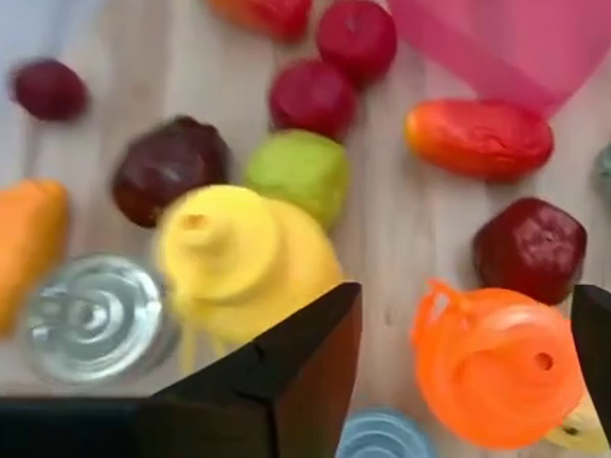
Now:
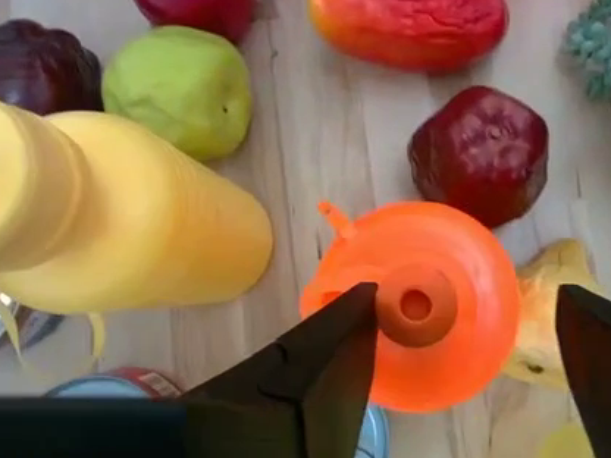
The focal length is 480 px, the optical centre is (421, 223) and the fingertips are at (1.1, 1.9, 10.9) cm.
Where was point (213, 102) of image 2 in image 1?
[325, 190]
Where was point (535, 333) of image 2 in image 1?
[577, 398]
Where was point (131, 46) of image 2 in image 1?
[271, 143]
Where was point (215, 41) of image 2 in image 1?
[331, 145]
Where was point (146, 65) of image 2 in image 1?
[282, 160]
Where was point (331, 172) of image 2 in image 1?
[403, 251]
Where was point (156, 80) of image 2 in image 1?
[288, 172]
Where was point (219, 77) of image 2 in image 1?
[332, 172]
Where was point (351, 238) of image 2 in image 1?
[467, 312]
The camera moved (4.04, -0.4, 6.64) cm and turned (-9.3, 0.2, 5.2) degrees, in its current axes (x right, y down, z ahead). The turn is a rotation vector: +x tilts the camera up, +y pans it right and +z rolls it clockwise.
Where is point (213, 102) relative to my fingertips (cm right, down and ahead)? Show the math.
Same point in image 1: (325, 190)
Lens distortion: small
With the camera's turn undone = (325, 190) rotated by (9.3, -0.2, -5.2) degrees = (315, 119)
Shift in x = 315 - 213 = 102 px
Pixels from centre = 315 - 421 = -106 px
Depth = (focal length · move right - pixels from centre · move ahead) / shift = (480 · 4.04 - (-106) · 6.64) / 102 = (1939.2 - (-703.84)) / 102 = 2643.04 / 102 = 25.9 cm
Right of the camera = (x - centre x) · depth / focal length = (213 - 421) · 25.9 / 480 = -11.2 cm
Down from the camera = (y - centre y) · depth / focal length = (102 - 223) · 25.9 / 480 = -6.5 cm
Offset = (right, down, depth) - fingertips = (-11.2, -6.5, 25.9) - (1.1, 1.9, 10.9) = (-12.3, -8.4, 15.0) cm
If I closed now, would that point be between the fingertips? no
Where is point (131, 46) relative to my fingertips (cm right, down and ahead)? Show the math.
Same point in image 1: (271, 143)
Lens distortion: small
With the camera's turn undone = (271, 143) rotated by (9.3, -0.2, -5.2) degrees = (253, 75)
Shift in x = 253 - 131 = 122 px
Pixels from centre = 253 - 421 = -168 px
Depth = (focal length · move right - pixels from centre · move ahead) / shift = (480 · 4.04 - (-168) · 6.64) / 122 = (1939.2 - (-1115.52)) / 122 = 3054.72 / 122 = 25.0 cm
Right of the camera ≈ -15.3 cm
Down from the camera ≈ -9.4 cm
Offset = (right, down, depth) - fingertips = (-15.3, -9.4, 25.0) - (1.1, 1.9, 10.9) = (-16.4, -11.3, 14.1) cm
If I closed now, would that point be between the fingertips? no
